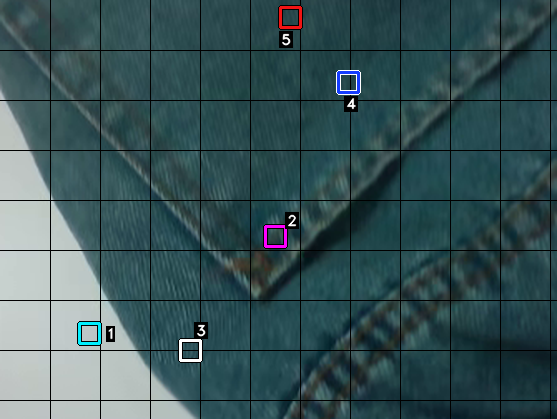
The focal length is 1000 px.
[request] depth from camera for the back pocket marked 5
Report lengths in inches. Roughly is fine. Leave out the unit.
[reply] 10
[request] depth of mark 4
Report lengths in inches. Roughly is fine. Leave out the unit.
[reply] 10
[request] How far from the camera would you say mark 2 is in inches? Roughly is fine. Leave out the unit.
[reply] 10
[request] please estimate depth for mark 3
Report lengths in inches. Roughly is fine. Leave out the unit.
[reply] 10
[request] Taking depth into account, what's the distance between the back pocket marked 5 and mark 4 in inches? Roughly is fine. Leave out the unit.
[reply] 1
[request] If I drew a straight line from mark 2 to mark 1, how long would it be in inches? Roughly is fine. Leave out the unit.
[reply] 2
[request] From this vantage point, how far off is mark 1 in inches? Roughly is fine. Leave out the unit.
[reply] 10
